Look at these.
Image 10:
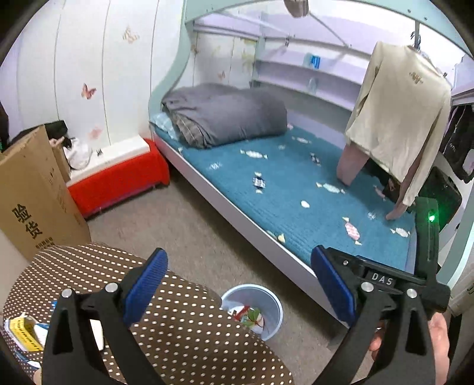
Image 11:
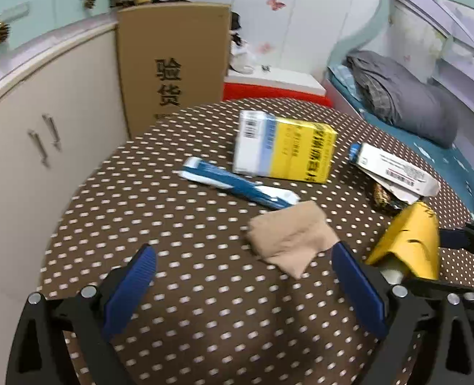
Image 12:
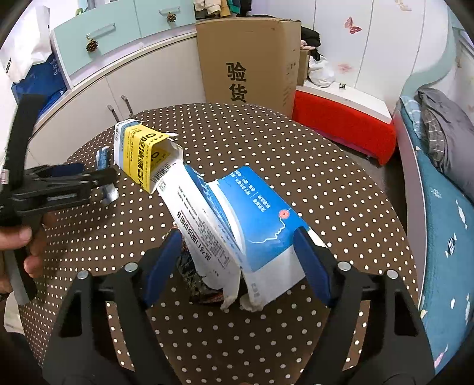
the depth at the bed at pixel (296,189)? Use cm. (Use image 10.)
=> 88
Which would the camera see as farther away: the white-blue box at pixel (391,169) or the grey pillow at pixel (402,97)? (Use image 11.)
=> grey pillow
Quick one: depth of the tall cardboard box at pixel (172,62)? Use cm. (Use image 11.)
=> 73
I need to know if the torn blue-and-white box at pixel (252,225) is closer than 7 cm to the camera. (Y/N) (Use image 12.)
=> N.
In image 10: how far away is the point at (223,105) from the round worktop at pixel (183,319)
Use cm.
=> 118
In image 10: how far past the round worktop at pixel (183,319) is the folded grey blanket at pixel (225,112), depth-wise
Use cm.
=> 89
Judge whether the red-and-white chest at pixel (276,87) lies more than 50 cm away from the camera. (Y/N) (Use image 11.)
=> Y.
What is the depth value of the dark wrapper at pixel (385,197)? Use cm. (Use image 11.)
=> 19
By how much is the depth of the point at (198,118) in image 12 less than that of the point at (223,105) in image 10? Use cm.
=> 84
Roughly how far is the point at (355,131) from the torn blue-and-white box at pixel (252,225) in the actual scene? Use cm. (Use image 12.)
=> 120
